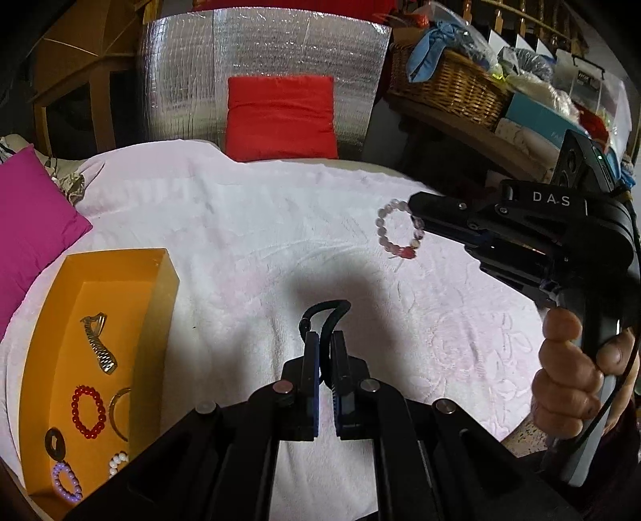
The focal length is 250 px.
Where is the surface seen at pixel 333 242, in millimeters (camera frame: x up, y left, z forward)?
(53, -21, 398)

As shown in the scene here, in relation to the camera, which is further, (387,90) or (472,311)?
(387,90)

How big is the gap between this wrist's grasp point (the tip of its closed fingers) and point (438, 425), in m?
0.083

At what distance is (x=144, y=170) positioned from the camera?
0.468 metres

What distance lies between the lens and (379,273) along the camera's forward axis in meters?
0.365

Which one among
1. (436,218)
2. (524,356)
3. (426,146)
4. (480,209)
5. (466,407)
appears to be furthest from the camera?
(426,146)

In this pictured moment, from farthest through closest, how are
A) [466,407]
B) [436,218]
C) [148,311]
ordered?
[466,407], [148,311], [436,218]

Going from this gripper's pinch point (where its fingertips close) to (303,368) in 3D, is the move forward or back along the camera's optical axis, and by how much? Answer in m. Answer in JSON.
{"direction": "back", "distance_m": 0.040}

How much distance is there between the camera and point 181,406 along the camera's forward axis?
19.9 cm

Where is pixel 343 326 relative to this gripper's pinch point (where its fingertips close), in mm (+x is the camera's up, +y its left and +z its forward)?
(-26, -29, 162)

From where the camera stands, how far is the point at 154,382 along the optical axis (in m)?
0.190

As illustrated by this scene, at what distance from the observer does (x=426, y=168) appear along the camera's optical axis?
1.006 m

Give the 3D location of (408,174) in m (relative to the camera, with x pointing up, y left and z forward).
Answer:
(0.516, -0.452, 1.131)

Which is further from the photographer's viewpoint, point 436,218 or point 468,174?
point 468,174

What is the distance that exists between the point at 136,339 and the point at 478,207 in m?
0.350

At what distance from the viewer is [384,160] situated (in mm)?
1108

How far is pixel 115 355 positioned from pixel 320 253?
32.3 cm

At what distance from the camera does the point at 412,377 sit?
25.6 cm

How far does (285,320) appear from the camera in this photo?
286 millimetres

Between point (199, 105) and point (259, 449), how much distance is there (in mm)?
1108

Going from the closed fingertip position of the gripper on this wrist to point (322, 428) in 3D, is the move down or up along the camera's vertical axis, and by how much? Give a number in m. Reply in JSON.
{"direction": "down", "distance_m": 0.116}

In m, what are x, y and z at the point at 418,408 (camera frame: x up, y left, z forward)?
(-0.044, -0.032, 0.068)

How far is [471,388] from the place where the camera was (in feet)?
0.828

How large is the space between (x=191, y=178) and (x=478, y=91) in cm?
86.5

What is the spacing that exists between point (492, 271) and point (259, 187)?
0.482m

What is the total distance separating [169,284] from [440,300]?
1.250 ft

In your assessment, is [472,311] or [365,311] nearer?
[365,311]
